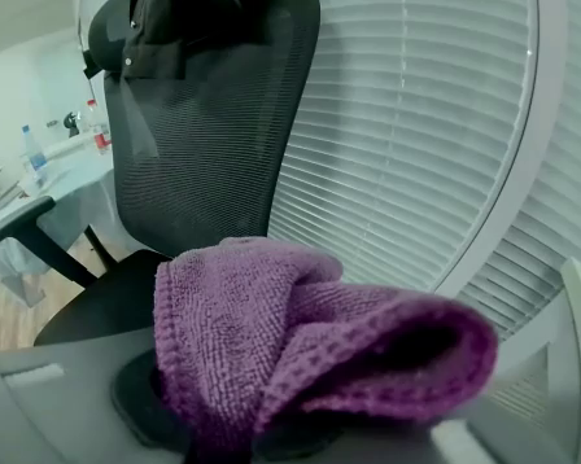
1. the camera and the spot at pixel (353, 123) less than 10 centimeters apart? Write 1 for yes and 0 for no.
0
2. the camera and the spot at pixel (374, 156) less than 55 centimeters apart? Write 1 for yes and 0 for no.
1
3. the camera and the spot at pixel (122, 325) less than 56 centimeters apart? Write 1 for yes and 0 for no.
1
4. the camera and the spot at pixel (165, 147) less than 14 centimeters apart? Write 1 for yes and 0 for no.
0
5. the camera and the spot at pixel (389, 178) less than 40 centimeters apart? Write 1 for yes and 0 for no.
1
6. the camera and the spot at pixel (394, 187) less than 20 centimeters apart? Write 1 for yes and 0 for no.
0
